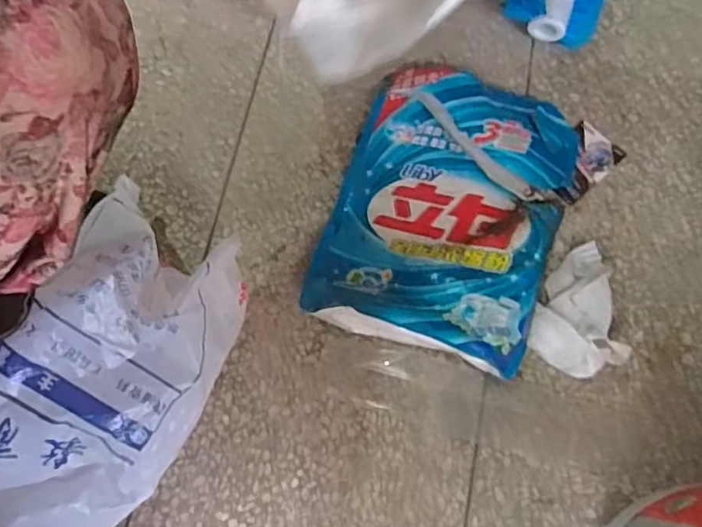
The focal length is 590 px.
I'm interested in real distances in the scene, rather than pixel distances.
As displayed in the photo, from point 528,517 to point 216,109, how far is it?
1.667ft

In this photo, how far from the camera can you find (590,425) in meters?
0.544

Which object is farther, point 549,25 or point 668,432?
point 549,25

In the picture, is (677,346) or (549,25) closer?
(677,346)

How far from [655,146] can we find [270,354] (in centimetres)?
45.2

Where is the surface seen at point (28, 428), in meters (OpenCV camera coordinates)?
(-0.227, 0.116, 0.413)

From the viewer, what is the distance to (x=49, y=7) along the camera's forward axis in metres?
0.219

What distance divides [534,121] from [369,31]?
25.9 cm

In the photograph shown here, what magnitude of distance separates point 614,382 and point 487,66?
35.5cm

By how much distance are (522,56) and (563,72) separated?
0.161ft

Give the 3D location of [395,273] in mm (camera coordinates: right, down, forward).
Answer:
(44, 10, 577)

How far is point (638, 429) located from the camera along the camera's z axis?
54.2cm

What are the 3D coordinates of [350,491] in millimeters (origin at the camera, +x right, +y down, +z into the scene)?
(-1, 205, 532)

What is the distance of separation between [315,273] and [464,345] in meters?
0.159

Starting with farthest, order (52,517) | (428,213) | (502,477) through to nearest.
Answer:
(428,213), (502,477), (52,517)

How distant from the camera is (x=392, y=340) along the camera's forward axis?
56.8 cm

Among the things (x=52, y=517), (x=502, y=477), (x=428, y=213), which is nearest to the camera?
(x=52, y=517)

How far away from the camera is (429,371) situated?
1.840 feet

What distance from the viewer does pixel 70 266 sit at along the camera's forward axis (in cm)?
49.8

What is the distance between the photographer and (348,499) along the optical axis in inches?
20.91

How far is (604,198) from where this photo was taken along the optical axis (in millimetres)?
609

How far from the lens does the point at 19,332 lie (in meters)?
0.416
